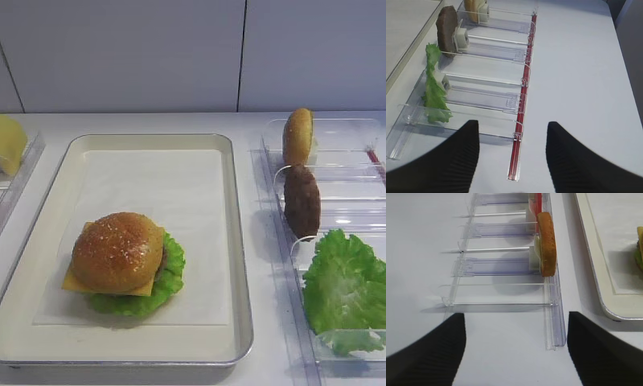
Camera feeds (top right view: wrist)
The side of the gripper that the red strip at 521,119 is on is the right.
